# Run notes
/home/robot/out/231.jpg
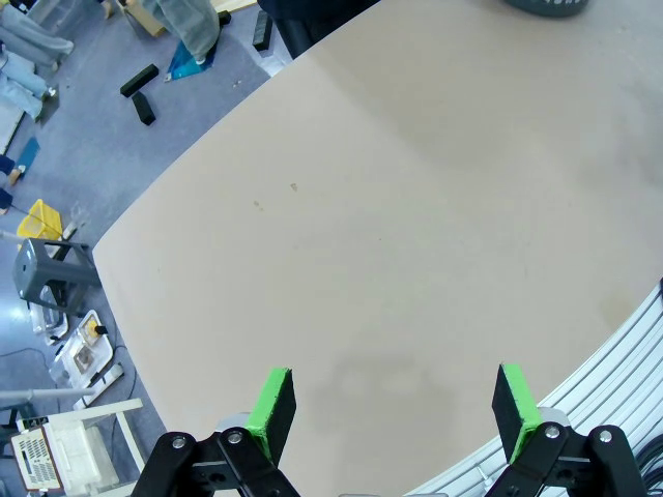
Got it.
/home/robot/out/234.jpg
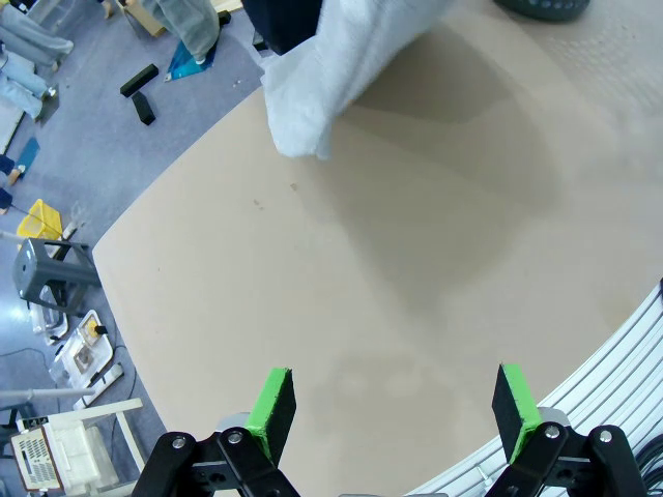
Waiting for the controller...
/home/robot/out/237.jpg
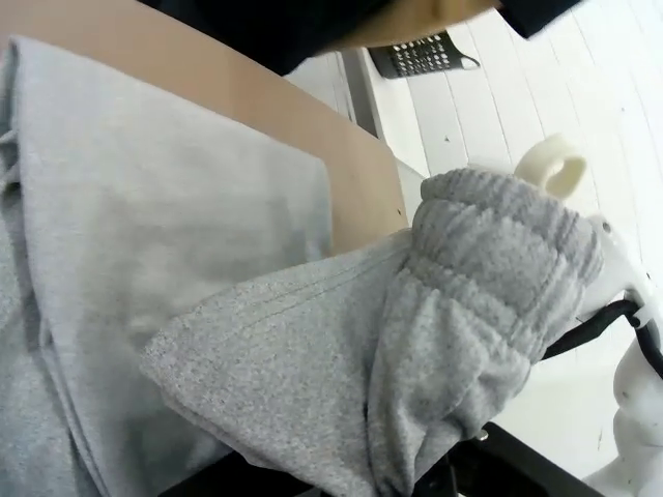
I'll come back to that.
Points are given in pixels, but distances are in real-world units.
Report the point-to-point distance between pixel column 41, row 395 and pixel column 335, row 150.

0.400 metres

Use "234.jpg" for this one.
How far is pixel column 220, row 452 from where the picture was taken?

0.096 metres

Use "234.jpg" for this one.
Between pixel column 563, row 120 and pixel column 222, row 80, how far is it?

1.740 metres

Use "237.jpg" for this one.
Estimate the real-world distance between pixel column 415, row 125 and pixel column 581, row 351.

1.319 metres

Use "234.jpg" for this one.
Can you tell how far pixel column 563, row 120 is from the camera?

0.401 metres

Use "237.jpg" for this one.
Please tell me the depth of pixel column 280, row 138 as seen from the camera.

0.329 metres

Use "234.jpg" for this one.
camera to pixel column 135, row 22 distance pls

2.128 metres

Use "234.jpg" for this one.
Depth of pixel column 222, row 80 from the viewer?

1.734 metres

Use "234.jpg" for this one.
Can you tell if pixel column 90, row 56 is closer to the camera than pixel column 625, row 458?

no

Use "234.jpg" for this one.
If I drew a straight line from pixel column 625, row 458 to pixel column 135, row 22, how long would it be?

3.110 metres

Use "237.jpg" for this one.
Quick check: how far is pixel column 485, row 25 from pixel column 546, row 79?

0.394 metres

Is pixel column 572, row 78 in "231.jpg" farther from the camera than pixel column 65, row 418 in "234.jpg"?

no

